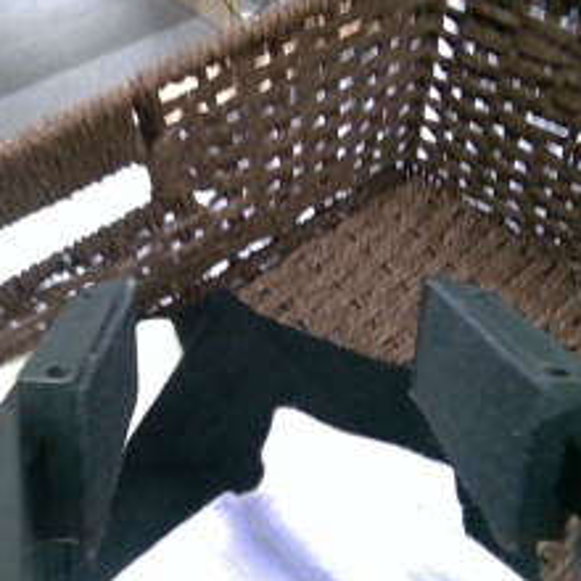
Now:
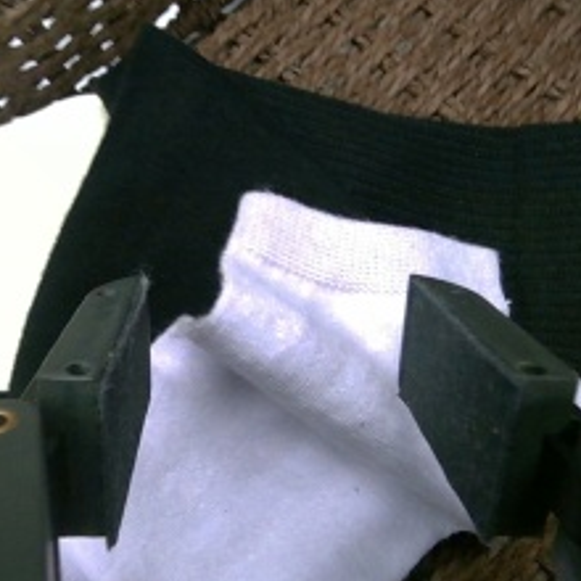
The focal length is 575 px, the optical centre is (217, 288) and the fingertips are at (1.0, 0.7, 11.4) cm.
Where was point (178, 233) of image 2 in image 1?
[229, 431]
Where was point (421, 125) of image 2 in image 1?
[400, 369]
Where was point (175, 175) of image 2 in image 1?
[230, 389]
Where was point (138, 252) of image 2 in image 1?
[199, 441]
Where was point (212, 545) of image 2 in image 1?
out of view
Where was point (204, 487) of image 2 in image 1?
out of view
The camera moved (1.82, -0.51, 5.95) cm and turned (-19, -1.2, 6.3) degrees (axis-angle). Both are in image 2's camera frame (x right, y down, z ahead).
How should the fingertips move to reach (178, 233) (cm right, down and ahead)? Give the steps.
Match in image 1: (229, 431)
Lens distortion: small
Corrected for the turn = (229, 431) rotated by (19, 1.2, -6.3) degrees = (246, 235)
Shift in x = 246 − 178 = 68 px
Pixels from centre = 246 − 217 = 29 px
Depth = (focal length × move right − pixels from centre × move ahead) / shift = (575 × 1.82 − 29 × 5.95) / 68 = (1046.5 − 172.55) / 68 = 873.95 / 68 = 12.9 cm
Right of the camera = (x − centre x) × depth / focal length = (178 − 217) × 12.9 / 575 = -0.9 cm
Down from the camera = (y − centre y) × depth / focal length = (233 − 288) × 12.9 / 575 = -1.2 cm
From the fingertips = (right, down, depth) − fingertips = (-0.9, -1.2, 12.9) − (1.0, 0.7, 11.4) = (-1.9, -1.9, 1.5) cm
Between the fingers? no
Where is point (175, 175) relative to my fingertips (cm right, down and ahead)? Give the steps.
Match in image 1: (230, 389)
Lens distortion: small
Corrected for the turn = (230, 389) rotated by (19, 1.2, -6.3) degrees = (243, 194)
Shift in x = 243 − 175 = 68 px
Pixels from centre = 243 − 217 = 26 px
Depth = (focal length × move right − pixels from centre × move ahead) / shift = (575 × 1.82 − 26 × 5.95) / 68 = (1046.5 − 154.7) / 68 = 891.8 / 68 = 13.1 cm
Right of the camera = (x − centre x) × depth / focal length = (175 − 217) × 13.1 / 575 = -1.0 cm
Down from the camera = (y − centre y) × depth / focal length = (175 − 288) × 13.1 / 575 = -2.6 cm
From the fingertips = (right, down, depth) − fingertips = (-1.0, -2.6, 13.1) − (1.0, 0.7, 11.4) = (-2.0, -3.3, 1.7) cm
Between the fingers? no
